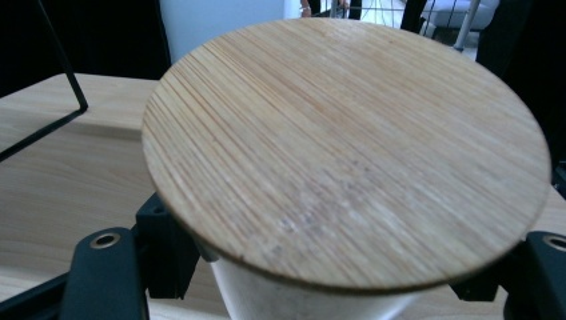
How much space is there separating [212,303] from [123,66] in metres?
1.54

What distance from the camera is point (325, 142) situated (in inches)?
2.59

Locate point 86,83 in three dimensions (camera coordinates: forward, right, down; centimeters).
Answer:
(57.8, -39.4, -15.4)

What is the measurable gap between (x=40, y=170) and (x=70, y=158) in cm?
3.2

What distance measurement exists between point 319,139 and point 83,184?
35.3cm

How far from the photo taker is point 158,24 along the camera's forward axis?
1462 mm

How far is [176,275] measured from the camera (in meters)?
0.08

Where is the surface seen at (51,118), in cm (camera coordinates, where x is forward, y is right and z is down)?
(45.4, -36.4, -6.6)

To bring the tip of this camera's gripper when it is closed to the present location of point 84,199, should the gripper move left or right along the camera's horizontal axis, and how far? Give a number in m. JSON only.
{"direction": "left", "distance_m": 0.220}

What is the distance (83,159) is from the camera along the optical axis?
367mm

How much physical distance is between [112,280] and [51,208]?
0.31 m

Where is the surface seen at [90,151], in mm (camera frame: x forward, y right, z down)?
(382, -254, -11)

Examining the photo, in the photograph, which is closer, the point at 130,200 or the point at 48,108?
the point at 130,200

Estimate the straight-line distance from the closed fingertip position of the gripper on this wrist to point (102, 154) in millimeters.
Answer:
360

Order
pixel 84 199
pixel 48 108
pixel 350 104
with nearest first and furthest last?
pixel 350 104 < pixel 84 199 < pixel 48 108

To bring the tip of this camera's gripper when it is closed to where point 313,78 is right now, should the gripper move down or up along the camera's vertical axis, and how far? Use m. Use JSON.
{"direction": "up", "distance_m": 0.030}

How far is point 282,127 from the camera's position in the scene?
0.225 ft

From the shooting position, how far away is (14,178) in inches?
13.19

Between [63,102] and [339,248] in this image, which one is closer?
[339,248]

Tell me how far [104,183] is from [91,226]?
0.07m

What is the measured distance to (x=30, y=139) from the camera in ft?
1.30

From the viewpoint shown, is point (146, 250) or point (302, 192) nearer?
point (302, 192)

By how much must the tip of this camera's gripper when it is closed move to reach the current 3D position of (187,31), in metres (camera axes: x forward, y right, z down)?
(1.558, -0.557, -0.751)

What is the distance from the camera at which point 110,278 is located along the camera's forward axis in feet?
0.21

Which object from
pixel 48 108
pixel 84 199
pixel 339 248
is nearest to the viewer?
pixel 339 248

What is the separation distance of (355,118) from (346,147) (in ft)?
0.03

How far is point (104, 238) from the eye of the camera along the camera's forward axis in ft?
0.25
